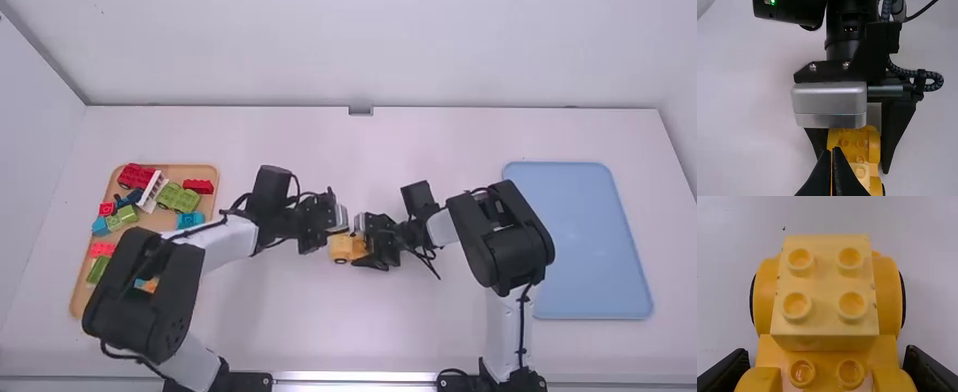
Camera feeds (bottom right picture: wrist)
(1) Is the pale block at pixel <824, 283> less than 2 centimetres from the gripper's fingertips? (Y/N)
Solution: N
